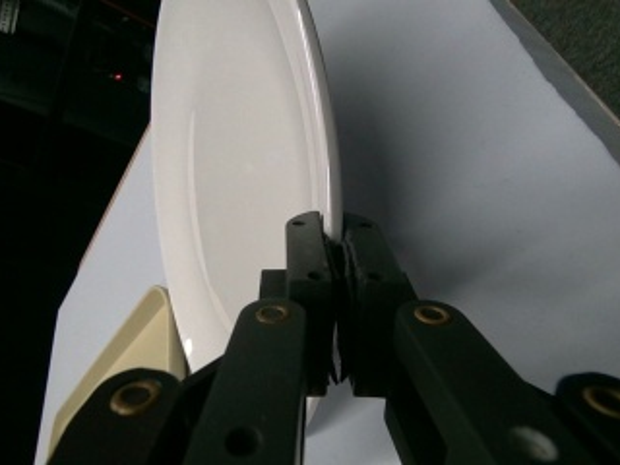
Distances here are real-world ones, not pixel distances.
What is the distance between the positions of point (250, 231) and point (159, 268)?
0.166 meters

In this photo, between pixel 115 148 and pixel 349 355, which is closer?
pixel 349 355

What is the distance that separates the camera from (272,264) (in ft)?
0.581

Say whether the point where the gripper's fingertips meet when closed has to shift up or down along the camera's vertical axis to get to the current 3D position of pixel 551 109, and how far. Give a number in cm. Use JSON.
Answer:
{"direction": "up", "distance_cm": 3.7}

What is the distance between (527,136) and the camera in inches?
4.30

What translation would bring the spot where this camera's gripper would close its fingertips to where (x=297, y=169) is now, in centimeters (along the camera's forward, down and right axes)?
(4.8, -3.0, -0.9)

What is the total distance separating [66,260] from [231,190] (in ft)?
4.644

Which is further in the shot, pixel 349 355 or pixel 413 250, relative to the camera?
pixel 413 250

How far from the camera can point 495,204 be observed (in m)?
0.112

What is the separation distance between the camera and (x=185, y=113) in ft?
0.781

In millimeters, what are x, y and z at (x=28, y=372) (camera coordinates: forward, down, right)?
(1121, 388, -779)

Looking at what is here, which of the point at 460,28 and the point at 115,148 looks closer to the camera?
the point at 460,28

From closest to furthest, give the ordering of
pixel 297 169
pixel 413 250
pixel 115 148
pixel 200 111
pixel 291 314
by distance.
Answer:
pixel 291 314, pixel 413 250, pixel 297 169, pixel 200 111, pixel 115 148

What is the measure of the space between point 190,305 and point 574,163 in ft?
0.639

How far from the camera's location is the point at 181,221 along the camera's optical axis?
25.1 cm

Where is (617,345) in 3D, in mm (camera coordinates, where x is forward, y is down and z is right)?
(84, 22, 60)

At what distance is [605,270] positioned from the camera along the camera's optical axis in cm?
8.9

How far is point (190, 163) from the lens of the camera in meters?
0.243

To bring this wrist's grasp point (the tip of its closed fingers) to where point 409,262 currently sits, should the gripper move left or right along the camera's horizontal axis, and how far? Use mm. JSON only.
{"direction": "right", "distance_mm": 27}

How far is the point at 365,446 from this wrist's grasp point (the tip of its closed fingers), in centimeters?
6.0

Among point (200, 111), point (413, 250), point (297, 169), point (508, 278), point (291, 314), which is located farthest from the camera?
point (200, 111)

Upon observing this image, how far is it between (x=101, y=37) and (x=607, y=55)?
5.725 feet

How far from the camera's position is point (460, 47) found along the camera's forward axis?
0.441 feet

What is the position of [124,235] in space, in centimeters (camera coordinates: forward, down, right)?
(45.2, 0.3, -20.3)

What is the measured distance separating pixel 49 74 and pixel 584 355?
2.370 meters

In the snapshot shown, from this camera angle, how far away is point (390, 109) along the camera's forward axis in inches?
6.07

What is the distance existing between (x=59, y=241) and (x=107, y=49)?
2.803ft
